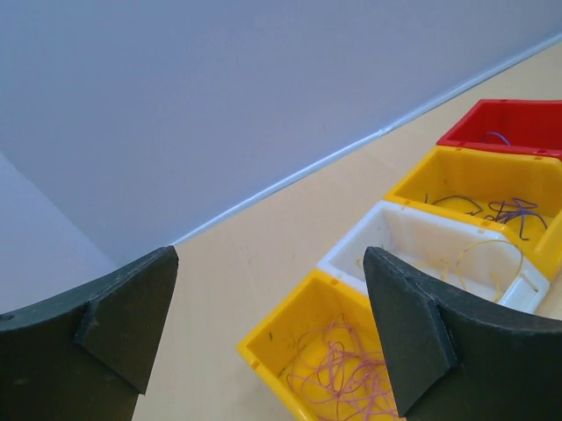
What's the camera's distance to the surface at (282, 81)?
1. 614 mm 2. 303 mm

1

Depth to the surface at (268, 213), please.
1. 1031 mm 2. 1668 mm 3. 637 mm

3

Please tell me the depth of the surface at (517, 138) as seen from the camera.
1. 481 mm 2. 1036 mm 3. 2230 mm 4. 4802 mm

1

